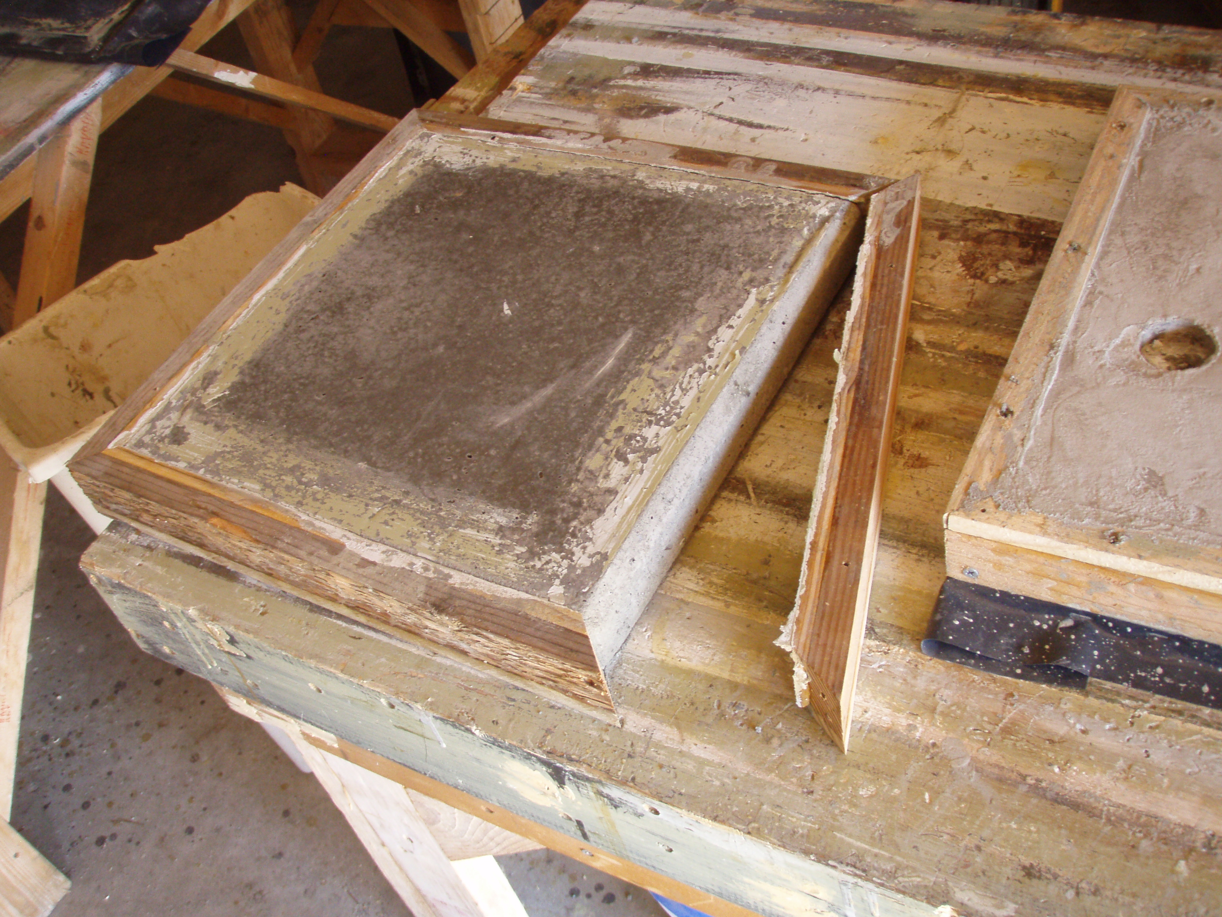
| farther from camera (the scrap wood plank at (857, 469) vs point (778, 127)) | Point (778, 127). |
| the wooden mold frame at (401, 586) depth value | 30.1 inches. |
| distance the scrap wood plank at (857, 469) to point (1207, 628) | 9.7 inches. |
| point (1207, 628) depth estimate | 28.0 inches. |
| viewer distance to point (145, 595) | 35.2 inches. |
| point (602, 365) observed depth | 33.0 inches. |
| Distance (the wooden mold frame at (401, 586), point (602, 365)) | 8.9 inches. |
